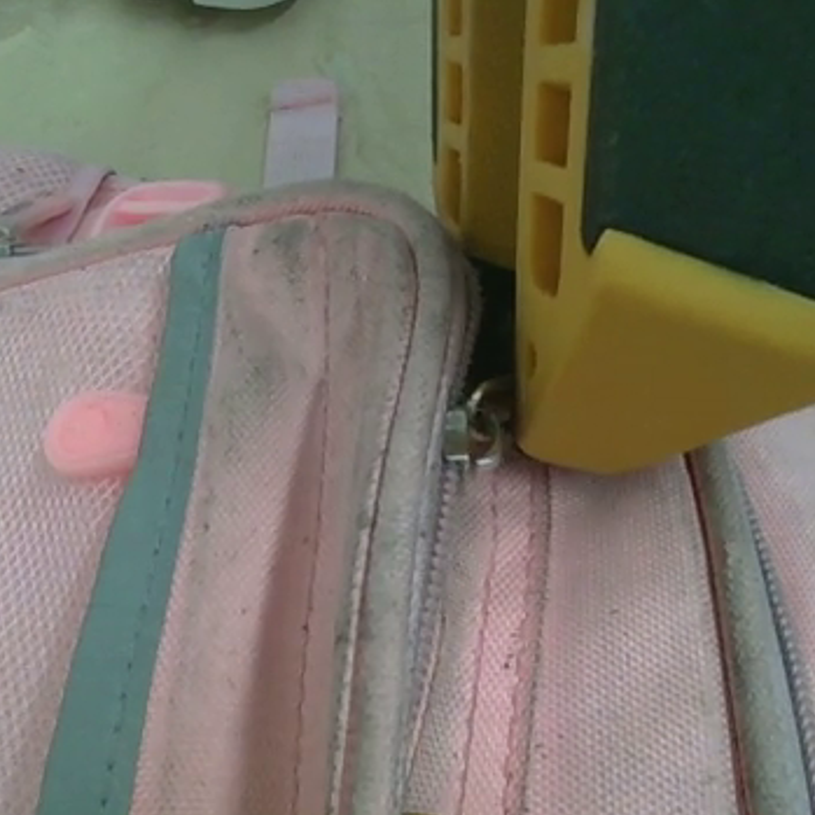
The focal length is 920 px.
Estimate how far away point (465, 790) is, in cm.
10.2
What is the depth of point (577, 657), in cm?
11.0
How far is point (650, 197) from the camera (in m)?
0.069
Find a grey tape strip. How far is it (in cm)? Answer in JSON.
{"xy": [101, 720], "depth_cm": 12.2}
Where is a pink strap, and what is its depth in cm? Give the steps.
Location: (302, 106)
Edge pixels: (269, 133), (337, 133)
Size in pixels = 337 - 269 = 68 px
True size ~ 2.6 cm
Distance = focal length * true size / size in pixels = 920 * 2.6 / 68 = 35.2 cm
